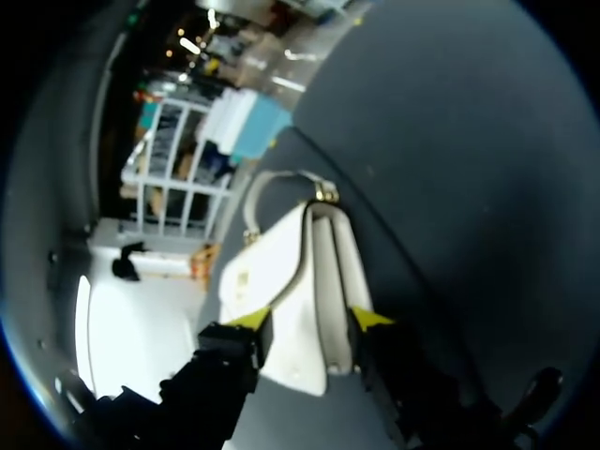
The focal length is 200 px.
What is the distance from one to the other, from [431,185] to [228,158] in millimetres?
2934

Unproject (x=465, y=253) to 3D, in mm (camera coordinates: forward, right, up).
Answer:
(93, 94, -12)

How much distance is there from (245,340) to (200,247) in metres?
3.860

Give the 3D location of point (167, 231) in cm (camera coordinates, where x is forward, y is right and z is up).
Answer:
(305.8, -265.3, 3.5)

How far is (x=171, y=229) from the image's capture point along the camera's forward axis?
3.187 m

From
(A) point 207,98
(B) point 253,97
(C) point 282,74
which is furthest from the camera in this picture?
(C) point 282,74

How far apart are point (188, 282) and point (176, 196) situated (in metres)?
1.627

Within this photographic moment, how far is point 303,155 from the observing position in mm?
234

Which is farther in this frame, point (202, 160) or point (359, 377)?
point (202, 160)

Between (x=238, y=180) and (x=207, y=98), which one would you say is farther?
(x=238, y=180)

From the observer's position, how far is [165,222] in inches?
125.18

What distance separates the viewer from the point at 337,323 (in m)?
0.122

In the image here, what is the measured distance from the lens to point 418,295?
4.48 inches

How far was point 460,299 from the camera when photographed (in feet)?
0.298

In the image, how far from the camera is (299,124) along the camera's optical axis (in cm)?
25.1

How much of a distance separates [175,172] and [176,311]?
201.1cm

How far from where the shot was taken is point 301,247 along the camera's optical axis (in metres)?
0.133

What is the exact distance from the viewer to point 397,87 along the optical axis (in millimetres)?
135

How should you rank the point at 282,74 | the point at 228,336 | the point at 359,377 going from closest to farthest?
the point at 228,336 → the point at 359,377 → the point at 282,74

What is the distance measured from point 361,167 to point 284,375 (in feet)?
0.596

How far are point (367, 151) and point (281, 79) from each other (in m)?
2.962

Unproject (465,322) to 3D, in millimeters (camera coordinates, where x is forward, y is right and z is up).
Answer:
(84, 95, -55)
